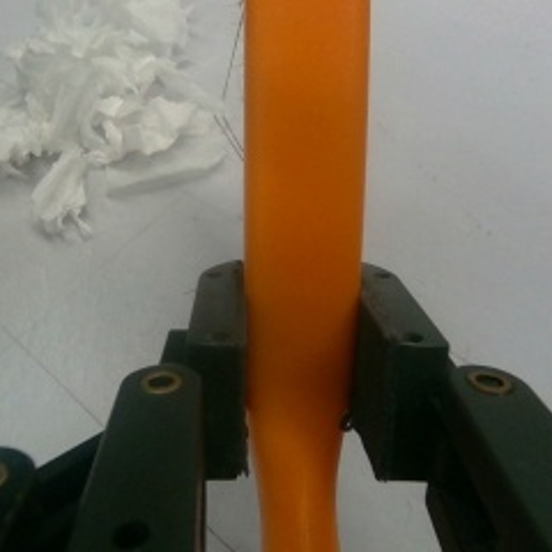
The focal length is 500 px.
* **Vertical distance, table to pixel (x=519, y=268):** 0.0 centimeters
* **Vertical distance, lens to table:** 16.0 centimeters
